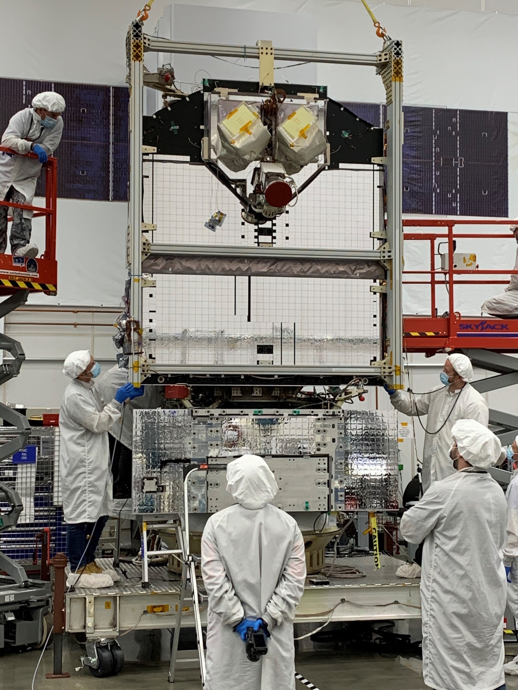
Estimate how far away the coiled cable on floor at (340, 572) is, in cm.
675.8
